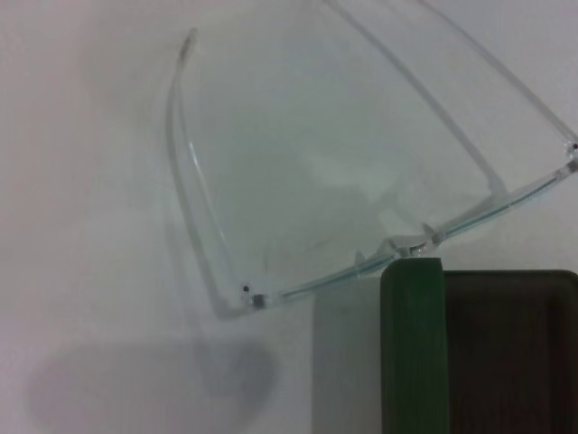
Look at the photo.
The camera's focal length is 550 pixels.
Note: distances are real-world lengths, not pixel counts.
### dist the spot at pixel <265, 298> to the spot at pixel <573, 60>? A rough figure will do.
approximately 7 inches

### At what distance from the camera does the spot at pixel <24, 143> appear? A rough figure will do.
approximately 11 inches

### From where this photo was taken, how far away is the spot at pixel <220, 229>? A rough figure will do.
approximately 10 inches

### Find the distance between the spot at pixel <314, 367> and the camera. A rough figure will do.
approximately 10 inches

### Find the depth of the spot at pixel <573, 60>. A rough figure will do.
approximately 11 inches

### For this image, is the spot at pixel <265, 298> less than 23 inches away from the camera? Answer yes or no.
yes

### What's the straight distance from the spot at pixel <314, 367> over to the spot at pixel <433, 146>? A rough figure will do.
approximately 5 inches

